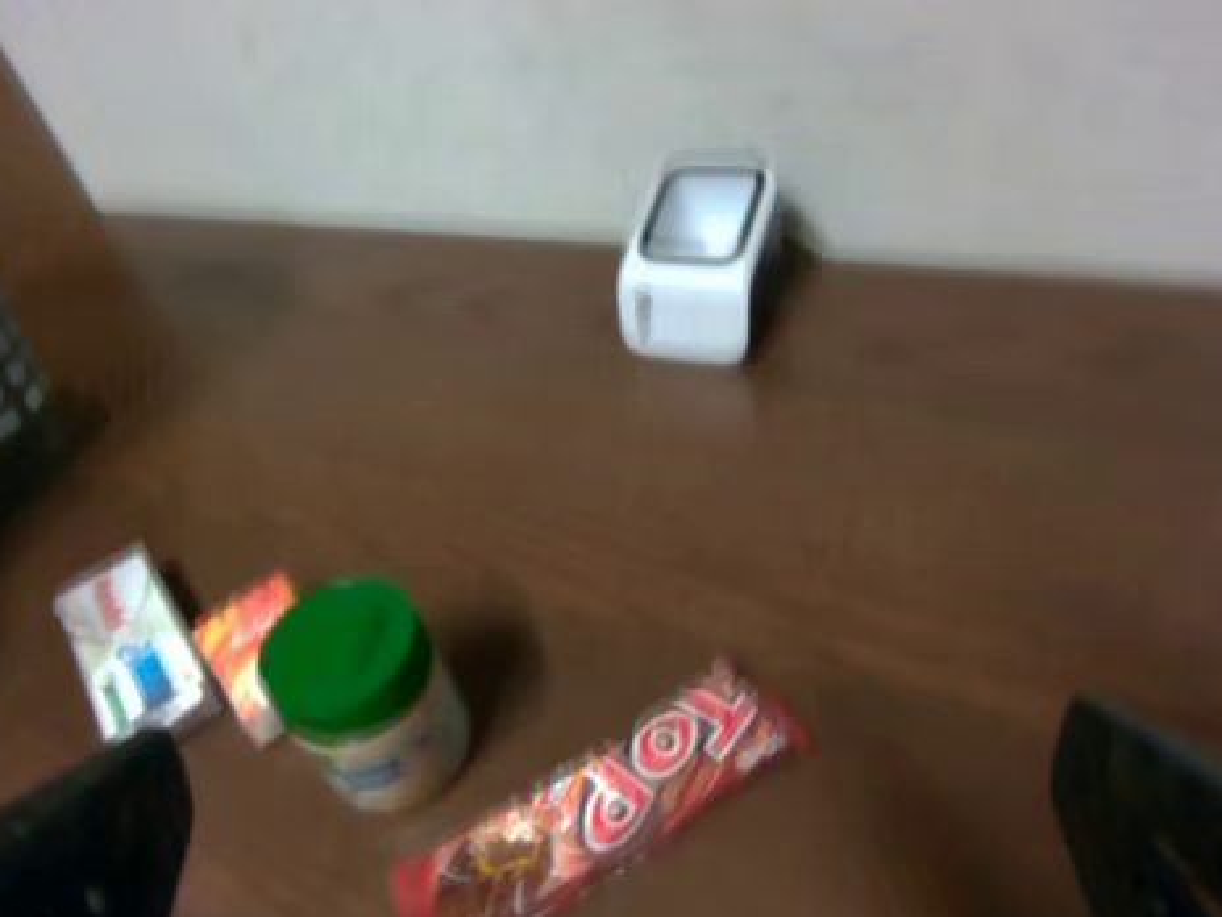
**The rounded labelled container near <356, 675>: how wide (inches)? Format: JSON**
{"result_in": 2.3}

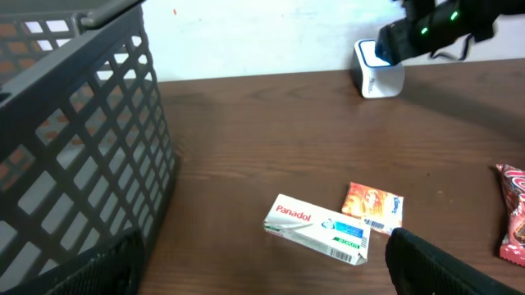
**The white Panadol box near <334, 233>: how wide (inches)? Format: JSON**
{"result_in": 2.1}

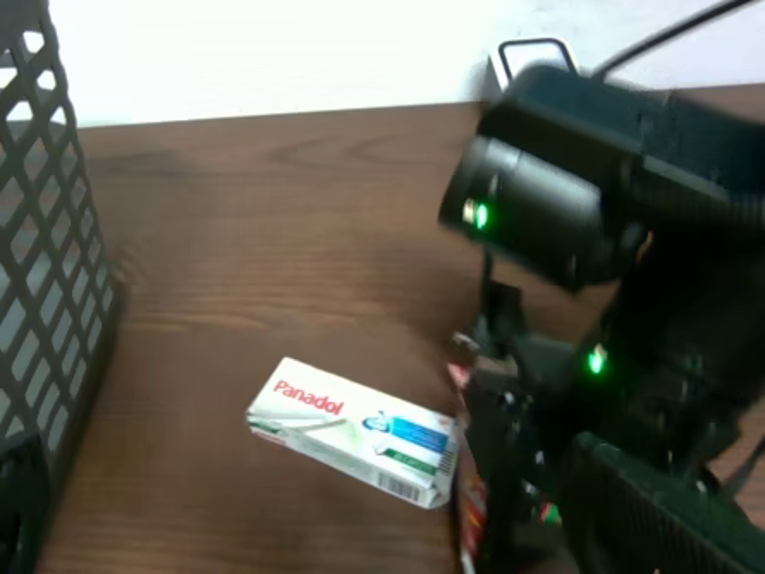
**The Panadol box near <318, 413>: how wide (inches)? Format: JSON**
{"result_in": 2.1}

